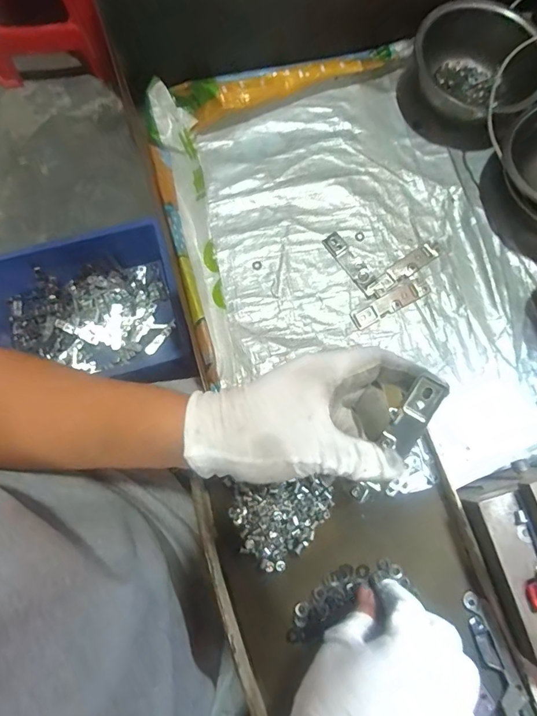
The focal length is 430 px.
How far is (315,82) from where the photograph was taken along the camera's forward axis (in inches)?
19.80

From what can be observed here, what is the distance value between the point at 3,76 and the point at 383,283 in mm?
1447

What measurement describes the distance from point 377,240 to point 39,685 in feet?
1.482

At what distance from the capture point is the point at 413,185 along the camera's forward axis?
19.23 inches

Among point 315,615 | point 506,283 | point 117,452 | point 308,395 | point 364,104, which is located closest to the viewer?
point 308,395

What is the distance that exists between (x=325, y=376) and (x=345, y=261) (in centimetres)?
24.4

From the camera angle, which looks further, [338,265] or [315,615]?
[338,265]

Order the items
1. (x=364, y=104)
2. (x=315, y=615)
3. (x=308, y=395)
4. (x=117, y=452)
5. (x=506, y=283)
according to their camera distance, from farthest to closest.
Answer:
(x=364, y=104), (x=506, y=283), (x=315, y=615), (x=117, y=452), (x=308, y=395)

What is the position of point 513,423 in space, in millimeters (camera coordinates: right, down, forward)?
(243, 65, 430)

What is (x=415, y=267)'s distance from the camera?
1.518ft

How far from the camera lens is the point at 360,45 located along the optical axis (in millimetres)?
509

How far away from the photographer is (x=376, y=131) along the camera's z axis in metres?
0.509

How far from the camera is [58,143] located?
1260 mm

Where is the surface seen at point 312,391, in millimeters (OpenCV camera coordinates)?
(25, 20, 252)

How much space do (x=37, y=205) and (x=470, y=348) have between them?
1.249 m

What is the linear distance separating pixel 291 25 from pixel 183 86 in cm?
13.4

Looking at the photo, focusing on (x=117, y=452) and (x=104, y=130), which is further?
(x=104, y=130)

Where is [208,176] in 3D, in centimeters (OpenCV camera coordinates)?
(-6.6, -20.1, 48.0)

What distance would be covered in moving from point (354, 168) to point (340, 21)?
157mm

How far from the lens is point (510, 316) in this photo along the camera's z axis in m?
0.446

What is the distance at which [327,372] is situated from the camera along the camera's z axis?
258mm

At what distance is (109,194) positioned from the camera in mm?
1274

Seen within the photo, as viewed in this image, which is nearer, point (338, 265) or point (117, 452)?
point (117, 452)
